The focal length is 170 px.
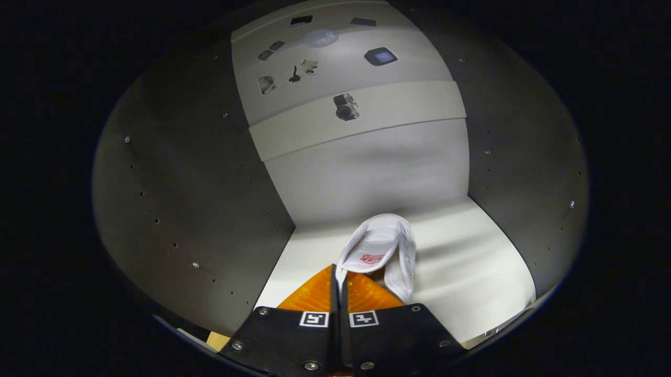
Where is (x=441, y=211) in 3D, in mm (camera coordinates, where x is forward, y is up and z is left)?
(249, -31, -167)

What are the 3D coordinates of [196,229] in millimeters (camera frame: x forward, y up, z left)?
(123, -39, 145)

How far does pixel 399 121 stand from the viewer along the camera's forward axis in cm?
20.7

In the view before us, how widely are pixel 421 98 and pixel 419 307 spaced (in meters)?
0.262

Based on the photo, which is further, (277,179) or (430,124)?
(277,179)

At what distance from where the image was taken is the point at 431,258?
173 millimetres

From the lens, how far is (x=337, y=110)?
210 mm

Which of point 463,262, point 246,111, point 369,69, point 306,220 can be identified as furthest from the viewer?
point 306,220

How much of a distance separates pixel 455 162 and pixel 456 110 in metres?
0.095

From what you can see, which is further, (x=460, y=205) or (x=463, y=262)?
(x=460, y=205)

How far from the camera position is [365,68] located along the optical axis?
176mm

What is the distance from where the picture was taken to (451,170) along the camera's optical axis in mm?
230

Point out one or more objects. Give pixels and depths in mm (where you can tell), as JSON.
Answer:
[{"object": "shoe cabinet", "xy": [199, 199], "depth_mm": 136}, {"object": "white shoe", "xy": [380, 251]}]

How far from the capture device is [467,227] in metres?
0.192

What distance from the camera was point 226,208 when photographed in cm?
17.3

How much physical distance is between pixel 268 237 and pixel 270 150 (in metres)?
0.156

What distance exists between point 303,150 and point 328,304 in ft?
0.747

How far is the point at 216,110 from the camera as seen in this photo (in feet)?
0.528
